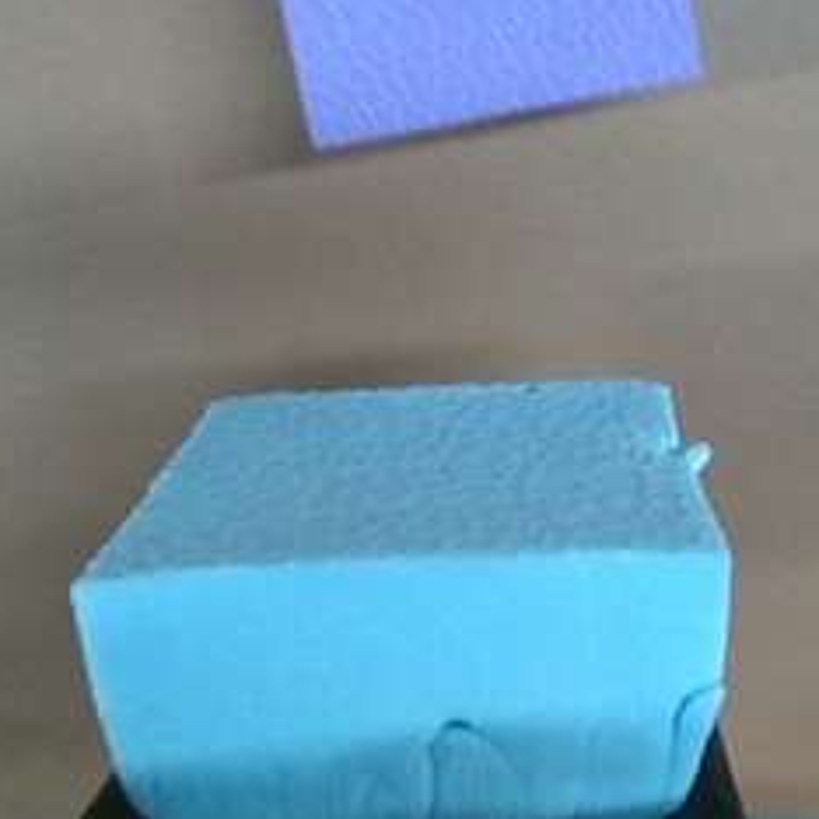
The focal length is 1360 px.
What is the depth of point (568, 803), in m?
0.125
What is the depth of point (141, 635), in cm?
12.0
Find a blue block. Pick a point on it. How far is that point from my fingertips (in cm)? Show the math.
Where the fingertips would meet: at (437, 768), depth ~ 16.4 cm
Blue block: at (404, 635), depth ~ 12.0 cm
Ahead = object depth - fingertip depth = 12.0 - 16.4 = -4.4 cm
Right of the fingertips ~ 0.0 cm
Down from the fingertips ~ -2.8 cm
Straight-line distance = sqrt(ahead**2 + right**2 + down**2) = sqrt((-4.4)**2 + 0.0**2 + (-2.8)**2) = 5.2 cm
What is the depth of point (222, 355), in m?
0.271
